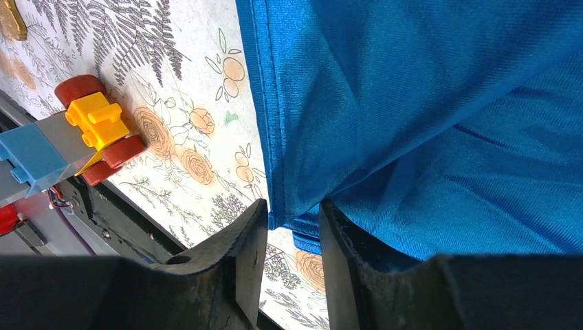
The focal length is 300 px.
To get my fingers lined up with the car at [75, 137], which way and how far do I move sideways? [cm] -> left: 14.1 cm
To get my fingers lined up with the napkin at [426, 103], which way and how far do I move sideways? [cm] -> right: 4.5 cm
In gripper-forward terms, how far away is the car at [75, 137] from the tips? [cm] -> 5.6 cm
